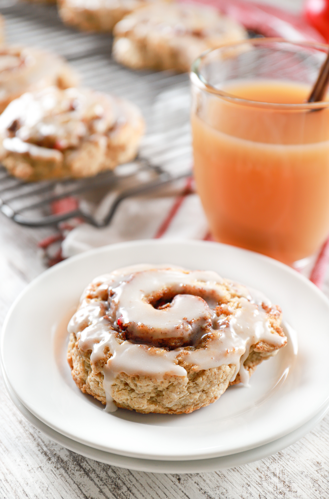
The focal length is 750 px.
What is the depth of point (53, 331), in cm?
36.1
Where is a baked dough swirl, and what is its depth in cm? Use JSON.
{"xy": [168, 338], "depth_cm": 32.4}
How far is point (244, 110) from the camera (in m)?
0.400
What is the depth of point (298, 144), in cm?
40.2
